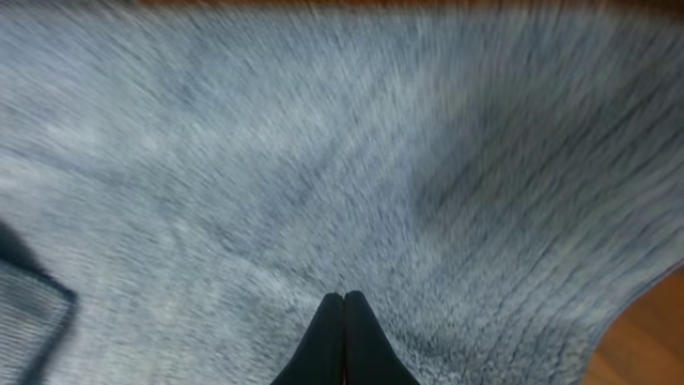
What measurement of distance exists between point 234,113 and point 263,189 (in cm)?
3.2

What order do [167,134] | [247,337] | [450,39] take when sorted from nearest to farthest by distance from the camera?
[450,39]
[167,134]
[247,337]

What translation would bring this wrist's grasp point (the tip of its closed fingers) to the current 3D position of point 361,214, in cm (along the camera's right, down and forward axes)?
(0.9, -2.5, 4.4)

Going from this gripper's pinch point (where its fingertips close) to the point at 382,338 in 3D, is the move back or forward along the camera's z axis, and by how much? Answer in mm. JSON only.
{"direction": "back", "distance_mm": 28}

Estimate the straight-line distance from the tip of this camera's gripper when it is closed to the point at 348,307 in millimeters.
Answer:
15

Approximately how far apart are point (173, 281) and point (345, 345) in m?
0.119

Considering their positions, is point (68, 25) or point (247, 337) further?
point (247, 337)

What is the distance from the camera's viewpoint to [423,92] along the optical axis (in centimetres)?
12.2

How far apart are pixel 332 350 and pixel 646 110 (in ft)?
0.426

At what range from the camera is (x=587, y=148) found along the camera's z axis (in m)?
0.122

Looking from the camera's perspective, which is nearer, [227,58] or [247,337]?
[227,58]

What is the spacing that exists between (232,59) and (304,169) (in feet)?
0.158

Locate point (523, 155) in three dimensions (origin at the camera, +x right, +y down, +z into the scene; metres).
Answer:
(0.067, -0.013, 0.125)

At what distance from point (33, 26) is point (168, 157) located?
0.068 meters

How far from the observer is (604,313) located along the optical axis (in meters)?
0.140

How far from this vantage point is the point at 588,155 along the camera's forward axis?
0.401 ft

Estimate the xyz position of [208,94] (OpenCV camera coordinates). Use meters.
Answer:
(-0.049, -0.037, 0.131)

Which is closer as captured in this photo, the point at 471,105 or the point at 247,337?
the point at 471,105

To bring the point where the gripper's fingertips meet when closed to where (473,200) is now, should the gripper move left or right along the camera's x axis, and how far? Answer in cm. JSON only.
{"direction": "right", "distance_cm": 5.2}

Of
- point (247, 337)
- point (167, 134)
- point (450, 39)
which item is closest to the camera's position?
point (450, 39)

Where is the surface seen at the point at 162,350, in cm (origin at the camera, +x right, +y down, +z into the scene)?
(-8.9, 8.0, 17.3)

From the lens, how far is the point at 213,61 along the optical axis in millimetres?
127

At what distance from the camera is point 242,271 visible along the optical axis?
0.153 meters

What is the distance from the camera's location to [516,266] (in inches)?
5.43

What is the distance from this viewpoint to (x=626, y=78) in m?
0.114

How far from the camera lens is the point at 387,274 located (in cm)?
14.6

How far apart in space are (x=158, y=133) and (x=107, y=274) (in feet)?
0.252
